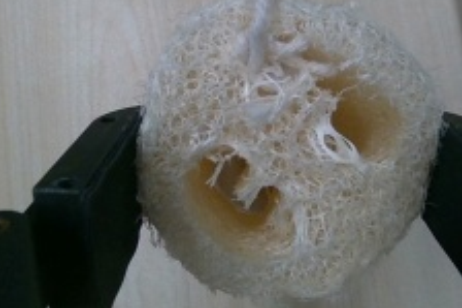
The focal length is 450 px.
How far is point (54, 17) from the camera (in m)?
0.19
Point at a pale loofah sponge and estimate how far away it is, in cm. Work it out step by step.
Location: (289, 135)
Endpoints: (232, 292), (334, 6)
Apparent span = sqrt((334 - 232)**2 + (292 - 6)**2) = 304 px
True span ~ 5.0 cm
Distance = focal length * true span / apparent span = 450 * 5.0 / 304 = 7.4 cm
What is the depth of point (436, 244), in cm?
16.7
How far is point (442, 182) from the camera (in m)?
0.08
